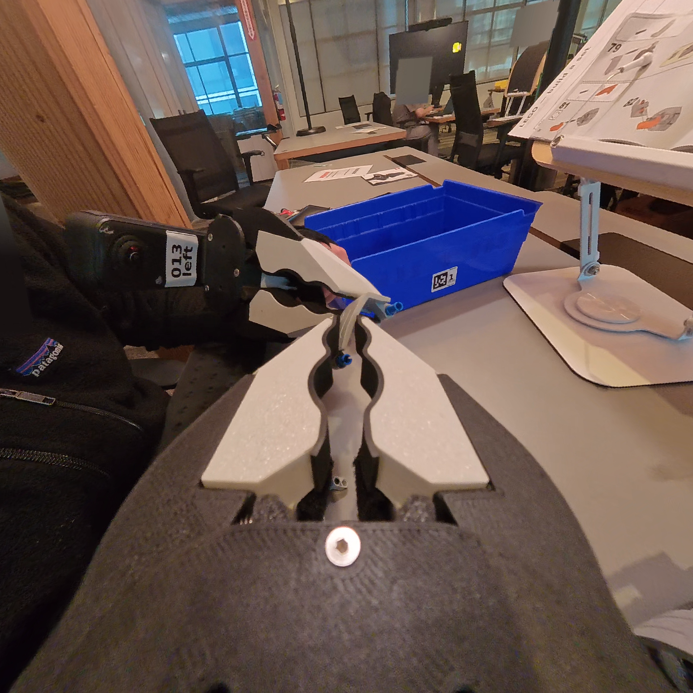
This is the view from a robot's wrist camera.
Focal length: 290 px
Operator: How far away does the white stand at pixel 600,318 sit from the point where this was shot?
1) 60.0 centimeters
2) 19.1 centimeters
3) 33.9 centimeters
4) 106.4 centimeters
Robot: 3) 33.9 centimeters
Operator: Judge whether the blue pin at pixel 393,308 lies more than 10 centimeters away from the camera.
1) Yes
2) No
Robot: 1) Yes
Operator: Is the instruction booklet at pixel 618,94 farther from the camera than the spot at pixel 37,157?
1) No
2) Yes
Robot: 1) No
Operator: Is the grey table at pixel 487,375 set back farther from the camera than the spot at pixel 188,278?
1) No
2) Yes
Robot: 2) Yes
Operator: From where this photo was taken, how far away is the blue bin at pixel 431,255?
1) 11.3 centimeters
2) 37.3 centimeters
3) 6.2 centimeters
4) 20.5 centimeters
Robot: 2) 37.3 centimeters
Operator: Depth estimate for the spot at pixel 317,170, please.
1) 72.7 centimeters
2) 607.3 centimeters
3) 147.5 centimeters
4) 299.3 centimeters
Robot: 3) 147.5 centimeters
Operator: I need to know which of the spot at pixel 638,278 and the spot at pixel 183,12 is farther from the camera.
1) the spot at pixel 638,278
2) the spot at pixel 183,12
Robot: 2) the spot at pixel 183,12
